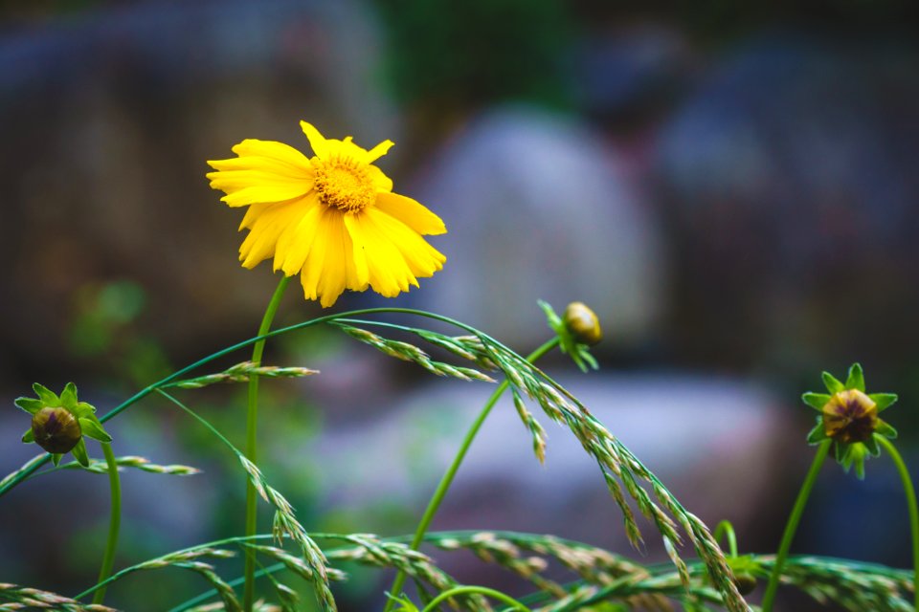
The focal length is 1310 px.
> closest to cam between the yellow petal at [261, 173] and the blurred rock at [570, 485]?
yellow petal
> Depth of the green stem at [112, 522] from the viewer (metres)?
0.26
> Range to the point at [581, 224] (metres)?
1.53
